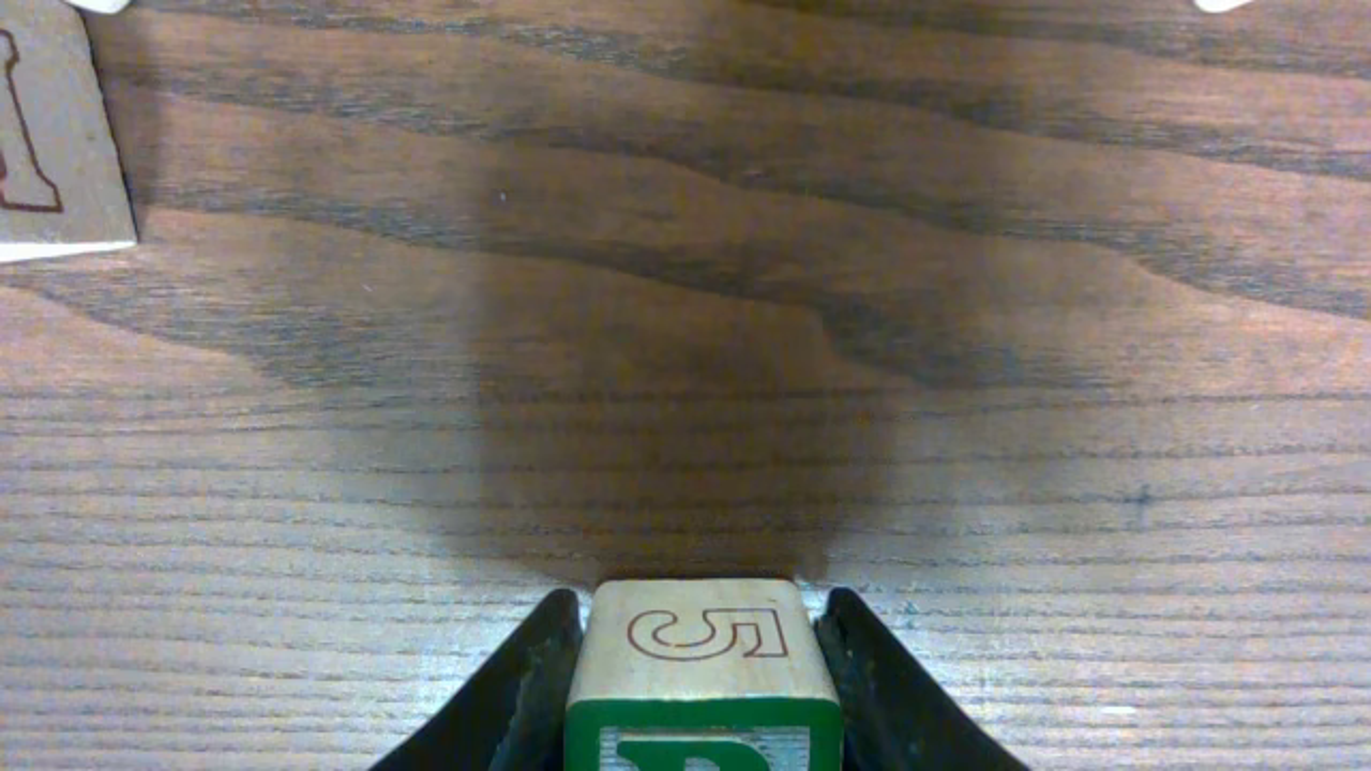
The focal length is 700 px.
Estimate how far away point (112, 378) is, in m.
0.10
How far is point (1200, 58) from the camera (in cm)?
8.9
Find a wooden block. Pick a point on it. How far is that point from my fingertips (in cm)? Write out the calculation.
Where the fingertips would meet: at (683, 632), depth ≈ 9.5 cm
Wooden block: at (701, 686), depth ≈ 7.4 cm
Ahead = object depth - fingertip depth = 7.4 - 9.5 = -2.1 cm
Right of the fingertips ≈ 0.2 cm
Down from the fingertips ≈ -0.2 cm
Straight-line distance = √(ahead² + right² + down²) = √((-2.1)² + 0.2² + (-0.2)²) = 2.1 cm
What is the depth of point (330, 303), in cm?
9.5
